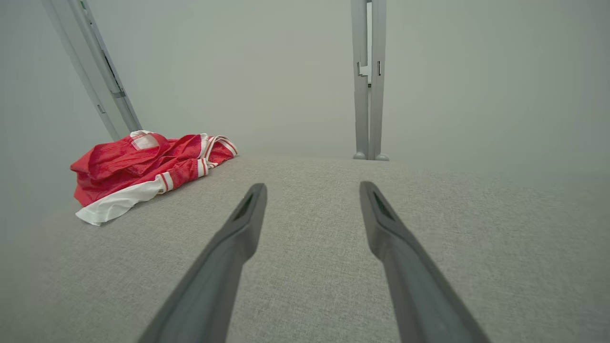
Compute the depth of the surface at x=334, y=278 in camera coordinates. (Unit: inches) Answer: About 8.5 in.
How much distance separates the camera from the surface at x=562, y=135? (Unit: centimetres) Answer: I'd say 52.3 cm.
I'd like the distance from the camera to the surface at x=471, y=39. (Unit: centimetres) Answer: Around 50.7 cm.
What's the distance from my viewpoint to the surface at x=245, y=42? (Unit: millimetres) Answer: It's about 706 mm away.
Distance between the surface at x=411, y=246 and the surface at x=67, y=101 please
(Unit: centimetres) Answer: About 122.3 cm, straight-line.
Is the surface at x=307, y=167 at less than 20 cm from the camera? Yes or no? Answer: no
